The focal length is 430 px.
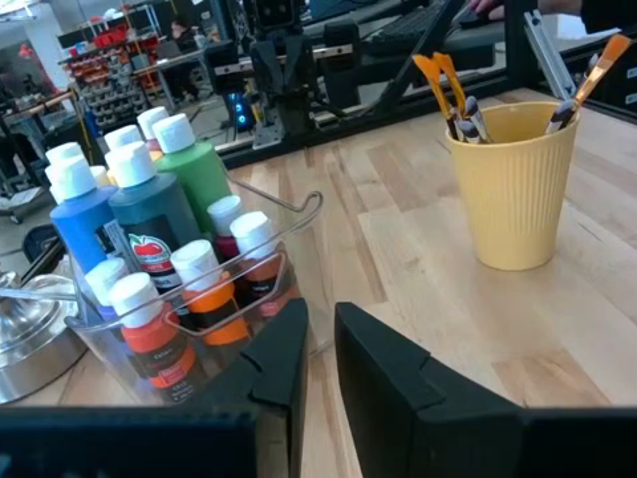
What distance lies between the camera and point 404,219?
0.338 m

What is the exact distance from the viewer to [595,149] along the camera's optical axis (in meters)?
0.351

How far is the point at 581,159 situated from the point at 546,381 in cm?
20.6

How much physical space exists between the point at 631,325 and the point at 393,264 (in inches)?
5.13

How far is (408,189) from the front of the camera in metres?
0.372

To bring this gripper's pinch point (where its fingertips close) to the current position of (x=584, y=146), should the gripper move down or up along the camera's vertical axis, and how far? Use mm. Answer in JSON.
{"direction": "up", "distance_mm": 93}

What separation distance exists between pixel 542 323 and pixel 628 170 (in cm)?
16.0

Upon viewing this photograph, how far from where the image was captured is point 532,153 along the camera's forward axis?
0.830ft

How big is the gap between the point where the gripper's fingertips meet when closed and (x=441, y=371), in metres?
0.044

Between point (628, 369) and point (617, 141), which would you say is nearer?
point (628, 369)

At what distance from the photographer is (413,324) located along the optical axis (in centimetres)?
25.5

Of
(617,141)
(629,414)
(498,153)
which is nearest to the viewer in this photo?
(629,414)

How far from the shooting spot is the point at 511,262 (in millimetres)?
276

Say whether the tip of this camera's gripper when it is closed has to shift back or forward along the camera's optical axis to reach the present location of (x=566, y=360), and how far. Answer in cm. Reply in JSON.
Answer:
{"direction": "forward", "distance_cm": 10.7}

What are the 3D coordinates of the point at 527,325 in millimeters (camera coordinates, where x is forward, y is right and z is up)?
(237, 110, -46)

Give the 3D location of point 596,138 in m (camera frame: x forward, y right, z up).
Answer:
(0.364, 0.222, 0.080)

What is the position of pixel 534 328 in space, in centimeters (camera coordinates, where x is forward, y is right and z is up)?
(23.4, 11.2, -4.7)

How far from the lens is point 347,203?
0.375 meters

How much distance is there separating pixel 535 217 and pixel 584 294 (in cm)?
5.1

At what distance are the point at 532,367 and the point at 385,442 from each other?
17.6 centimetres

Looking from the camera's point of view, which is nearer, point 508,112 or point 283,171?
point 508,112

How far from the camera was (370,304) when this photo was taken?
0.275 meters

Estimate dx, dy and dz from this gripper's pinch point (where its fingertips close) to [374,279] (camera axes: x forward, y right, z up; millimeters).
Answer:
(182, 37, -7)

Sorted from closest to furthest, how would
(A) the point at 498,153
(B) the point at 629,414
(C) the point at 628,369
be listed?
(B) the point at 629,414, (C) the point at 628,369, (A) the point at 498,153

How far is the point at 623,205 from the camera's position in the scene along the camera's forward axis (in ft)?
0.962

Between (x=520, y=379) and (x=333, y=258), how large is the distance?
14.6cm

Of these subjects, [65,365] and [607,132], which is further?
[607,132]
